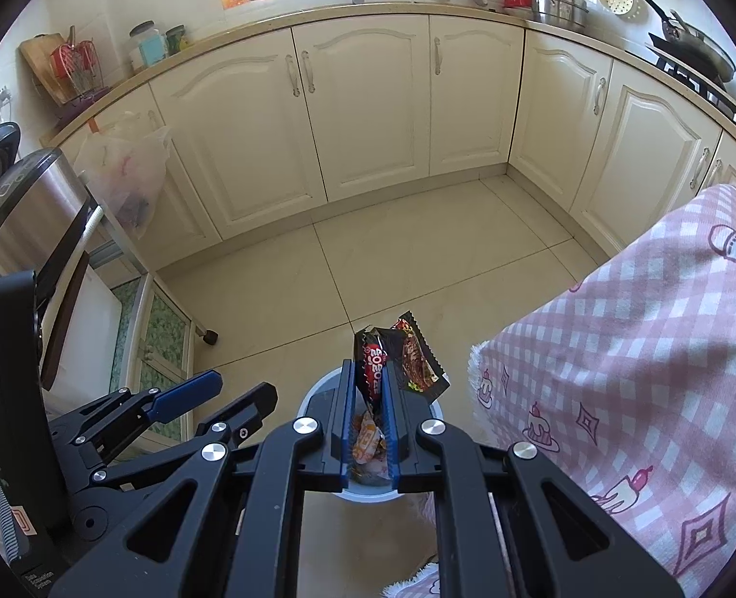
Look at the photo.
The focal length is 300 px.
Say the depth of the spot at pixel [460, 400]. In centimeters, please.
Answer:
70.8
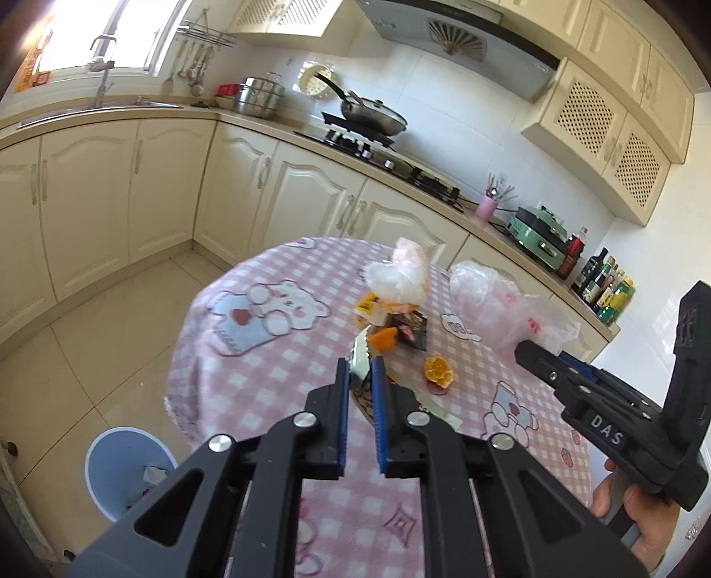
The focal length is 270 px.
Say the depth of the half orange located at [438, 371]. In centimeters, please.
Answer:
27.5
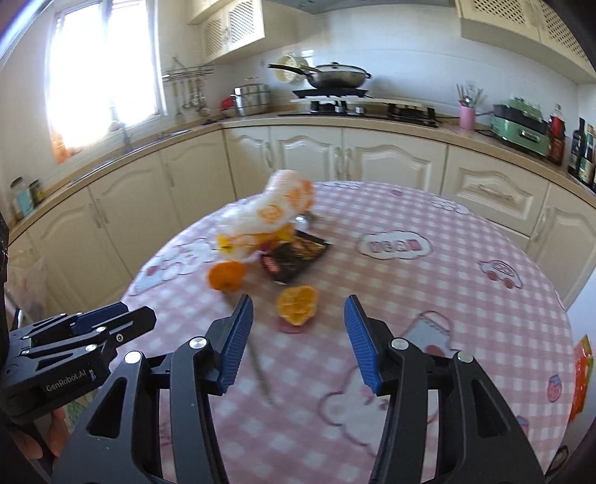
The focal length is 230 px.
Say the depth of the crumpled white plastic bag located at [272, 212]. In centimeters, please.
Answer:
21.9
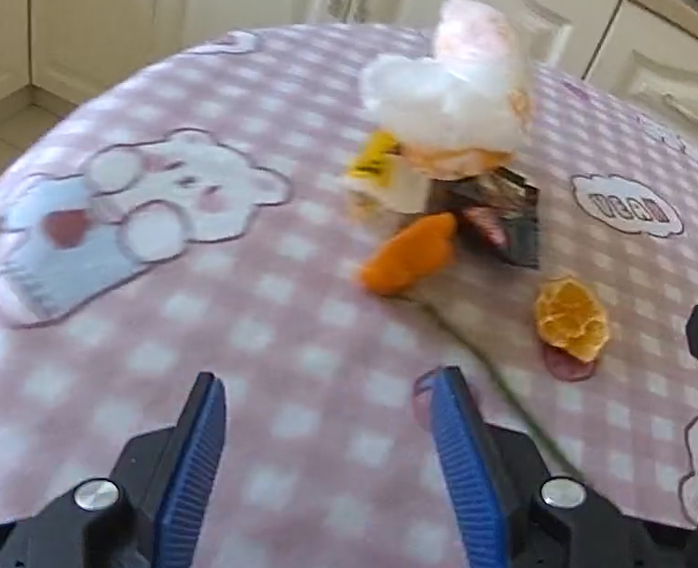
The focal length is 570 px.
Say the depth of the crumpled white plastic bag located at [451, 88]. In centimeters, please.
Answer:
20.7
